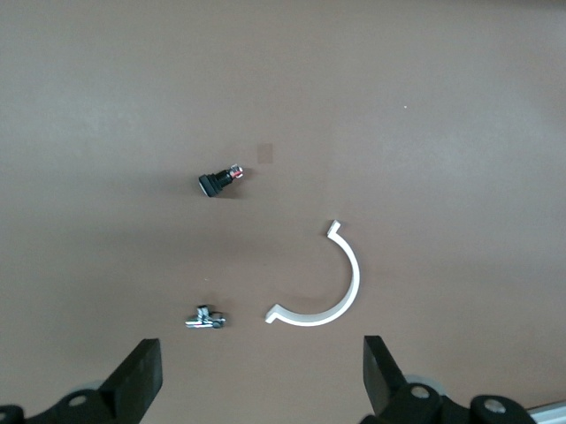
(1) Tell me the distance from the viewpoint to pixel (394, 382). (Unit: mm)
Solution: 114 mm
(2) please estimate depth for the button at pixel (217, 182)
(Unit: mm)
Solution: 499 mm
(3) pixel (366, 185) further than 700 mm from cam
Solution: Nope
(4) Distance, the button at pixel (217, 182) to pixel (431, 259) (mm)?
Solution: 346 mm
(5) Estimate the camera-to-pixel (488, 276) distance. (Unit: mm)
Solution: 530 mm
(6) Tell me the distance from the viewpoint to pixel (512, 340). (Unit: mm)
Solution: 543 mm
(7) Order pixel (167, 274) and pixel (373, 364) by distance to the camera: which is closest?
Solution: Pixel (373, 364)
